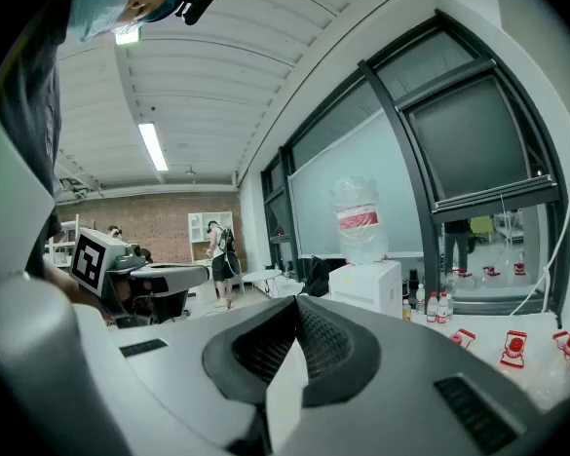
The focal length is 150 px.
What's the depth of the spot at pixel (x=220, y=171) in this frame?
2.99 m.

Depth reading at the spot at pixel (x=367, y=198)?
0.66 m.

How far into the scene is the spot at pixel (x=167, y=224), counting from the camera?
2.81 m.

Work out how far the spot at pixel (x=268, y=283) is from the camera's viewpoint.
2.43 m.

the depth at the spot at pixel (x=165, y=217)?
2.80 m.

Depth reading at the spot at pixel (x=238, y=180)?
3.16 m.

The spot at pixel (x=419, y=251) is how far from the camera?
0.86 m.

